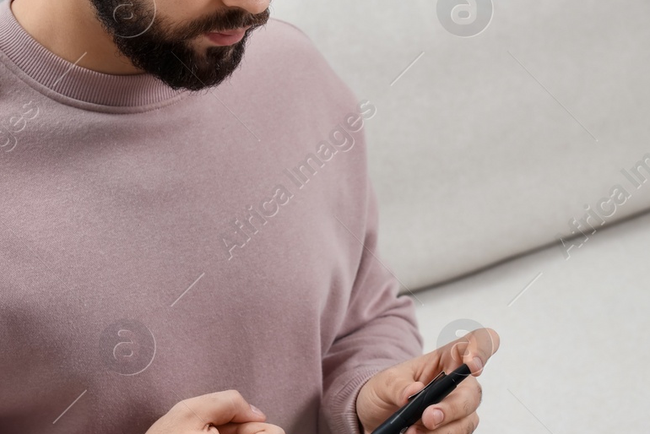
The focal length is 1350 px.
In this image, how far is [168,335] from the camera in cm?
106

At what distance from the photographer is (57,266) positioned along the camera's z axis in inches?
40.0

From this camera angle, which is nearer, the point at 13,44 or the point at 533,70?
the point at 13,44

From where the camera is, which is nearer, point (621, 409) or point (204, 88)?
point (204, 88)

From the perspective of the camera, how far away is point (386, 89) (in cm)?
175

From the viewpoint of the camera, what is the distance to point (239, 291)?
1.10 metres

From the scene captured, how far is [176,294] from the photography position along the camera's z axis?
1059 millimetres

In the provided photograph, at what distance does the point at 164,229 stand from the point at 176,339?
9 centimetres

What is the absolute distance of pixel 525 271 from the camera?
1.90 meters

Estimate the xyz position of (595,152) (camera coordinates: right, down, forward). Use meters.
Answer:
(0.38, -0.09, 1.92)

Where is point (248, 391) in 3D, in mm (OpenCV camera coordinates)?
(-63, 144, 1120)

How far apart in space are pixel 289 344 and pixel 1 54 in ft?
1.11

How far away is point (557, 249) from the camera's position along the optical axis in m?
1.96

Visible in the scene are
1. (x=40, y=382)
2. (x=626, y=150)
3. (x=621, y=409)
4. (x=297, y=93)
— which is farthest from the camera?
(x=626, y=150)

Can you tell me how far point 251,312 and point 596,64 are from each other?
979 millimetres

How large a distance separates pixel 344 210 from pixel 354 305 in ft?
0.35

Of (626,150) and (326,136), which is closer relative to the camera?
(326,136)

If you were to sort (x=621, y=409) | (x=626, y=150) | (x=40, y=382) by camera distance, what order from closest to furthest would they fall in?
(x=40, y=382), (x=621, y=409), (x=626, y=150)

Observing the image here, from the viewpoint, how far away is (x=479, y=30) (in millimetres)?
1834

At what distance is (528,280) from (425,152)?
25 cm

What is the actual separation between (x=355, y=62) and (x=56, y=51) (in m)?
0.73

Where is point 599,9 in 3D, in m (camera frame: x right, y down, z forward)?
(0.40, -0.30, 1.94)

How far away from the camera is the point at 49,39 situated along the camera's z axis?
1042mm
